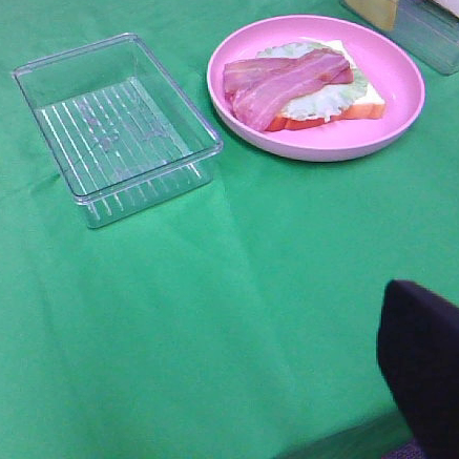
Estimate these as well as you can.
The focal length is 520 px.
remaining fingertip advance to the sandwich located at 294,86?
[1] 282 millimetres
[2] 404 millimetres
2
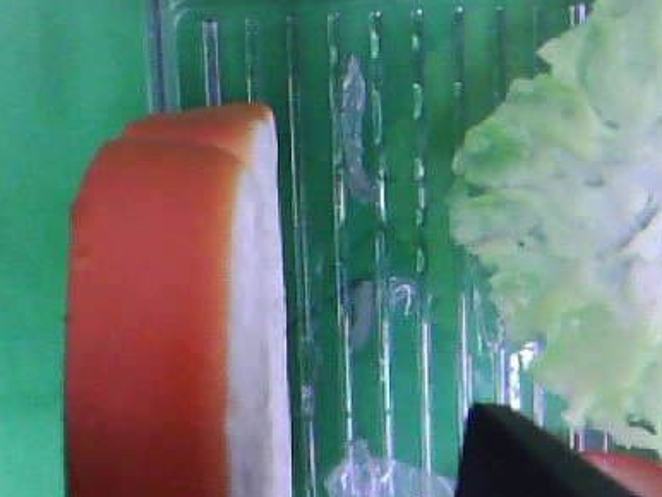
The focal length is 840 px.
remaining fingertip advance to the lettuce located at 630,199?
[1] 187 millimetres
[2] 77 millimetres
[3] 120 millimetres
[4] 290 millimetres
2
